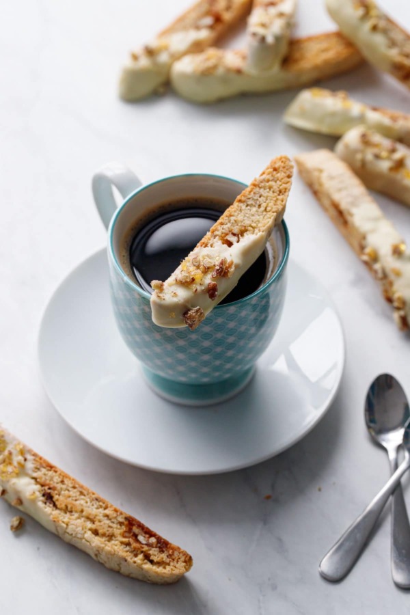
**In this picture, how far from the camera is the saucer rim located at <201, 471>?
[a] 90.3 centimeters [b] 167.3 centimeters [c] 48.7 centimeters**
c

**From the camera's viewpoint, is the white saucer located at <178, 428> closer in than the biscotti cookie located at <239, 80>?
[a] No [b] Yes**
b

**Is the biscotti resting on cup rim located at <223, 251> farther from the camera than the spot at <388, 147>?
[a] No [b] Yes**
a

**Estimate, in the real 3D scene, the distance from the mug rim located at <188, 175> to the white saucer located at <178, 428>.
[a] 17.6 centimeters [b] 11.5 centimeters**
b

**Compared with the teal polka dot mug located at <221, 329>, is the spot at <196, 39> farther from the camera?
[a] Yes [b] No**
a

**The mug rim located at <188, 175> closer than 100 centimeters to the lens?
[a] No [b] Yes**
b

